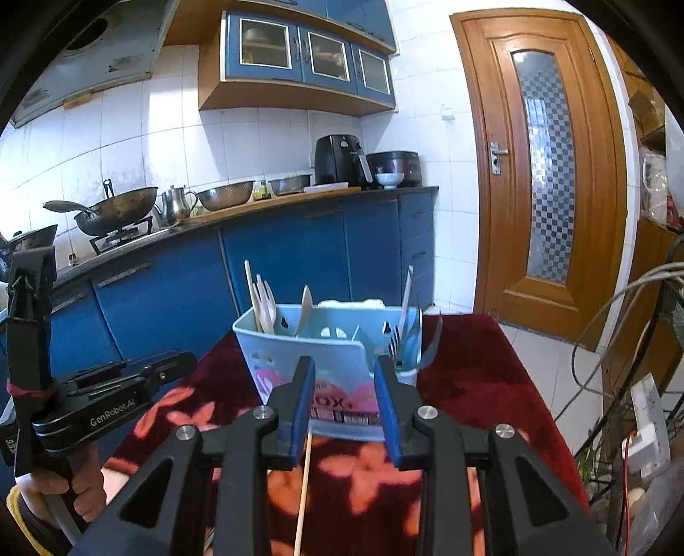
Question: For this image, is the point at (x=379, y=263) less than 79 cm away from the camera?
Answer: No.

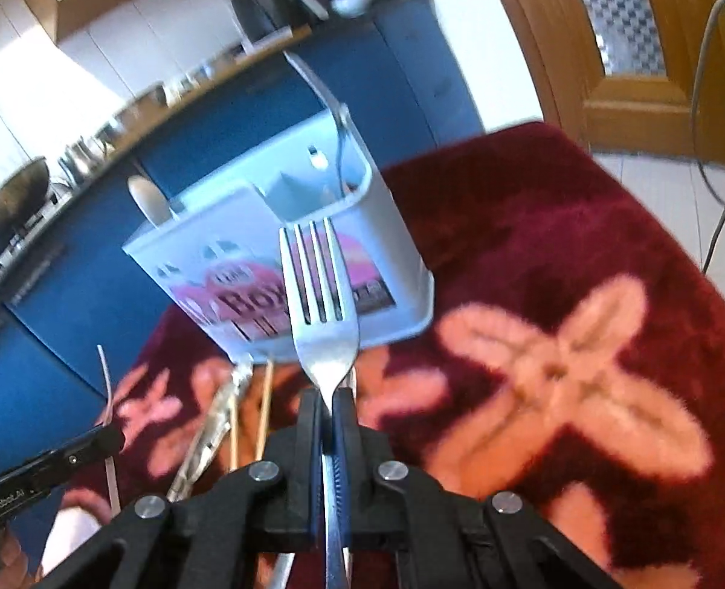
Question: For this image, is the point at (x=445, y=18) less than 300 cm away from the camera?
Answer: Yes.

